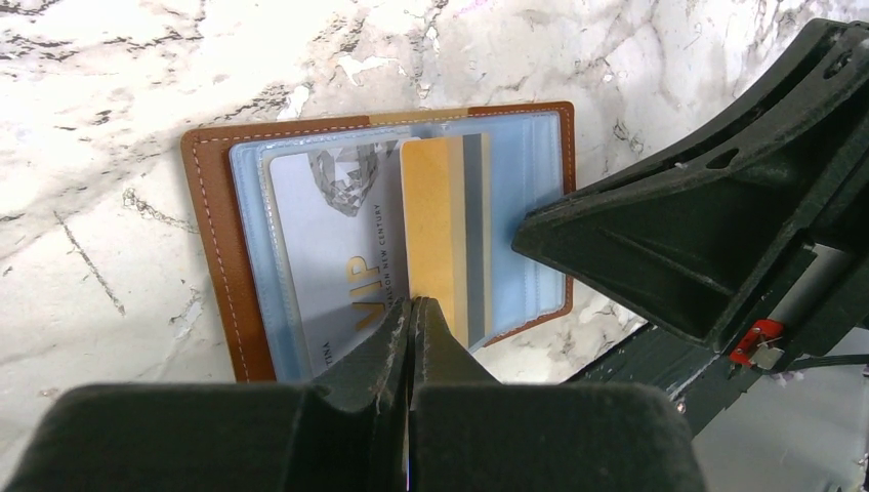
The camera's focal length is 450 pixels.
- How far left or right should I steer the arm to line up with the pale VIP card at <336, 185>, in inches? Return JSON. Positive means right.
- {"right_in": -1.0}
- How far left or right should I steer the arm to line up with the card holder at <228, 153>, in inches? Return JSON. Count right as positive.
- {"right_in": -2.1}
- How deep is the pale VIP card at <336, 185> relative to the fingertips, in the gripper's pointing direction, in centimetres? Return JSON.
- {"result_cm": 2.9}
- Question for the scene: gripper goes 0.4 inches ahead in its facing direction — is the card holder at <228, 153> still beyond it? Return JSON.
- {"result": true}
